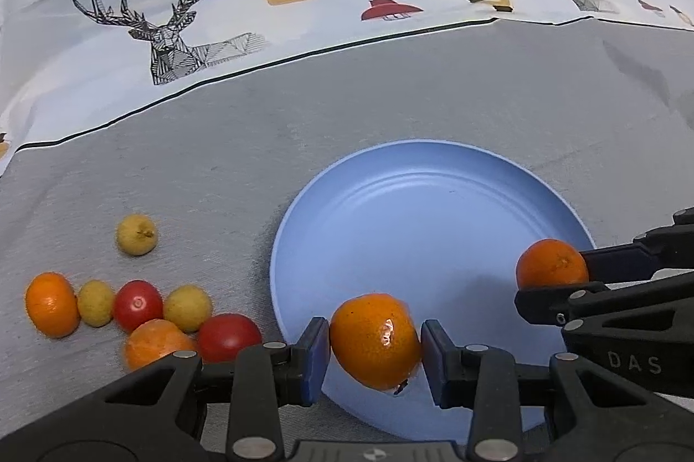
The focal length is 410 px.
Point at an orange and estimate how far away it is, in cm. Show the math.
Position in the image: (375, 342)
Edge pixels: (359, 296), (390, 389)
Size in pixels = sqrt((390 - 359)**2 + (389 - 296)**2) = 98 px
Real size ~ 3.7 cm
Distance = focal length * real size / size in pixels = 410 * 3.7 / 98 = 15.5 cm
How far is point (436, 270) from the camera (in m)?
0.251
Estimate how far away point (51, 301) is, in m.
0.179
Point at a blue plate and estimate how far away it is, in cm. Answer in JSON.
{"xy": [430, 224], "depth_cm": 26.7}
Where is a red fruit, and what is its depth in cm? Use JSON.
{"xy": [138, 299], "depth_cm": 19.5}
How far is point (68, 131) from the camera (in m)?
0.289
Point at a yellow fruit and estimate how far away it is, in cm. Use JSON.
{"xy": [187, 307], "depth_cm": 20.4}
